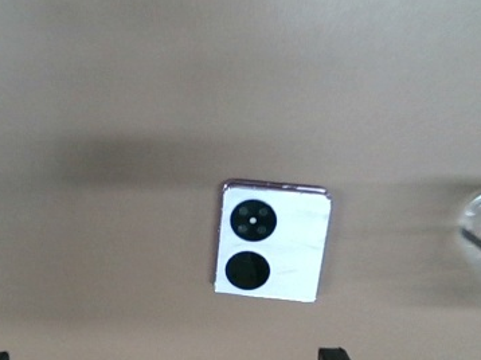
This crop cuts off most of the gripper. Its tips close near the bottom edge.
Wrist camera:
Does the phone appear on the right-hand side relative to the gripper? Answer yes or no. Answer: yes
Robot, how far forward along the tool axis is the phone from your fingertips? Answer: 21 centimeters
